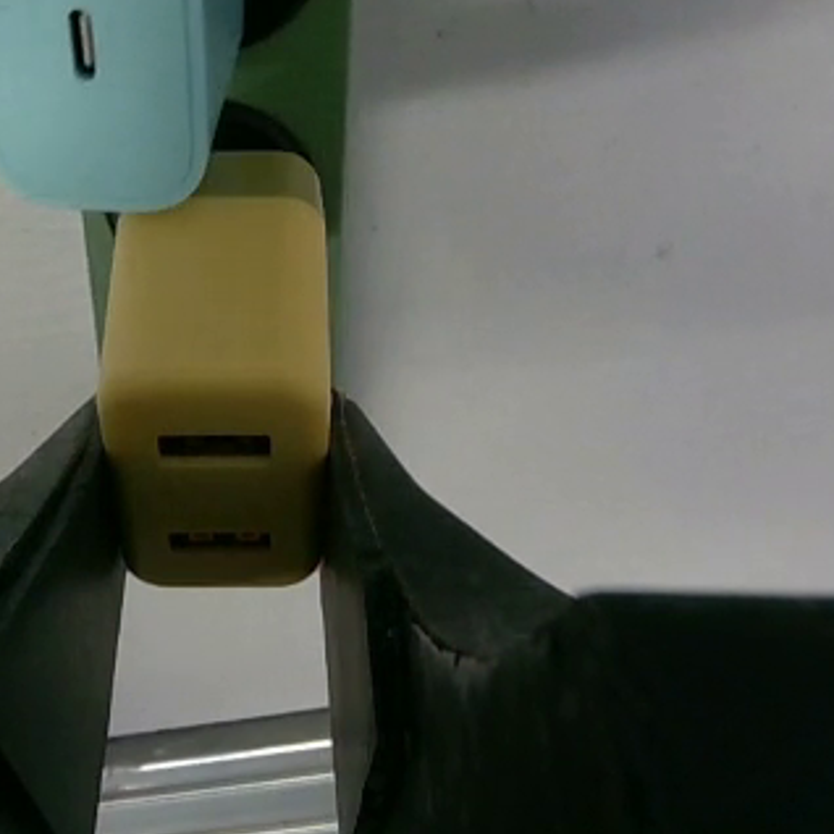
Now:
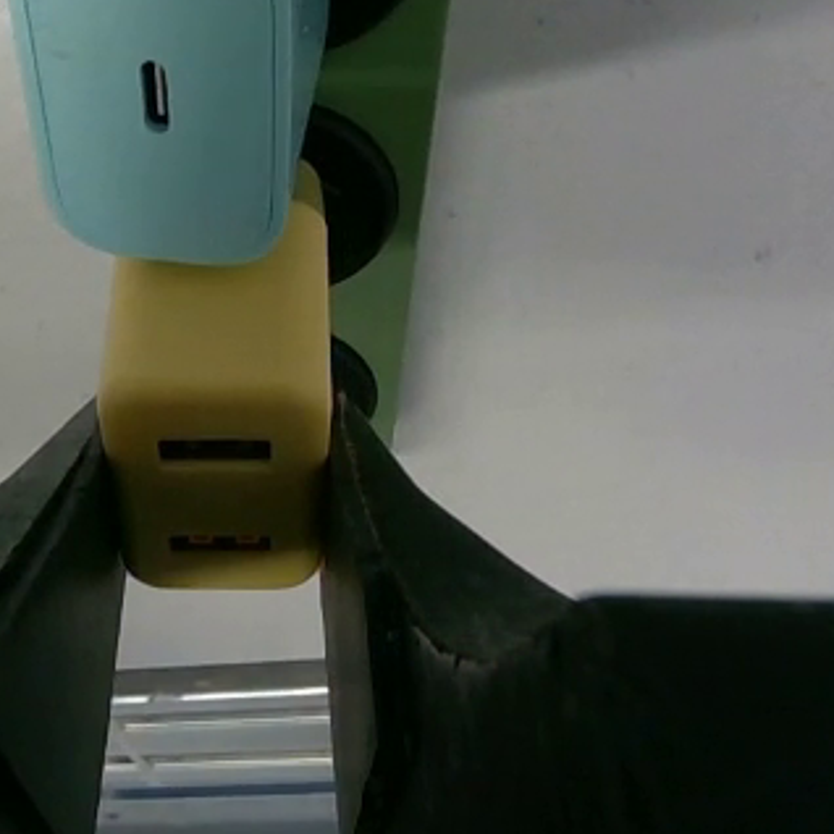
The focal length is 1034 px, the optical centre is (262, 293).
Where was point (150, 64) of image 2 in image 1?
[77, 13]
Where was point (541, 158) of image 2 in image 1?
[453, 167]
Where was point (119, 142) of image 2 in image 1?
[51, 93]
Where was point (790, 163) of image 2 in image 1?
[680, 162]
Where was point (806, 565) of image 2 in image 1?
[745, 575]
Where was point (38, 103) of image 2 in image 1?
out of view
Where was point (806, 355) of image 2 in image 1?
[718, 352]
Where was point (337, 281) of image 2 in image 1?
hidden
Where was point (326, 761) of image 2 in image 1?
on the gripper
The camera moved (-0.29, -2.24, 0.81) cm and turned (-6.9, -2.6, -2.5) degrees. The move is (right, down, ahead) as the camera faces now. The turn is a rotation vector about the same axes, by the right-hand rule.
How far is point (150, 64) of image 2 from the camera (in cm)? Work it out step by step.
Match in image 1: (77, 13)
Lens distortion: small
Without the rotation = (77, 13) rotated by (6.9, 2.6, 2.5) degrees = (134, -131)
Disparity in y = -131 - 64 = -195 px
Pixels from centre = -131 - 293 = -424 px
Depth = (focal length * move down - pixels from centre * move ahead) / disparity = (1034 * (-2.24) - (-424) * 0.81) / (-195) = (-2316.16 - (-343.44)) / (-195) = -1972.72 / (-195) = 10.1 cm
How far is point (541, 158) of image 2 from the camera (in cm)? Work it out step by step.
Match in image 1: (453, 167)
Lens distortion: small
Without the rotation = (453, 167) rotated by (6.9, 2.6, 2.5) degrees = (515, 46)
Disparity in y = 46 - 158 = -112 px
Pixels from centre = 46 - 293 = -247 px
Depth = (focal length * move down - pixels from centre * move ahead) / disparity = (1034 * (-2.24) - (-247) * 0.81) / (-112) = (-2316.16 - (-200.07)) / (-112) = -2116.09 / (-112) = 18.9 cm
